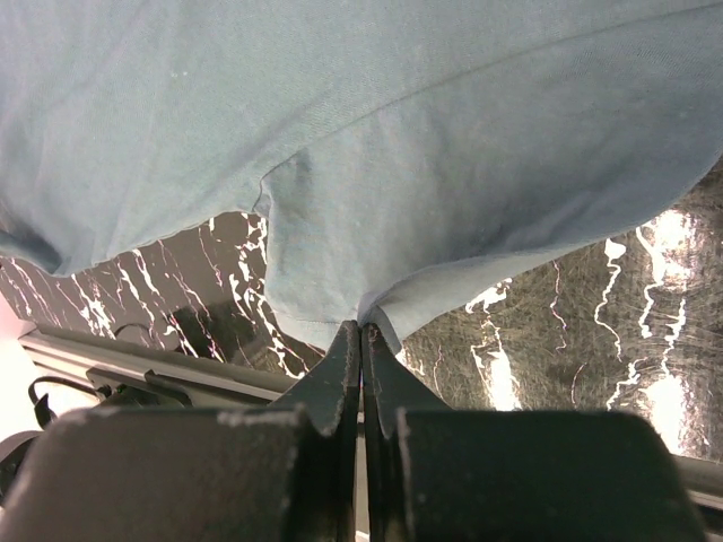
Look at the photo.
> Say how much deeper the spot at pixel [163, 225] sits than the spot at pixel [658, 474].
[A] 146 cm
[B] 84 cm
[C] 28 cm
[D] 49 cm
C
> What's the straight distance from the spot at pixel [401, 117] over to the spot at pixel [695, 219]?
[A] 11 cm
[B] 19 cm
[C] 31 cm
A
> How far does the spot at pixel [250, 305] lie from the point of view of this shot?
[A] 31 cm
[B] 52 cm
A
> The spot at pixel [695, 139] vs the spot at pixel [218, 58]: is the first one farther from the camera?
[A] Yes
[B] No
B
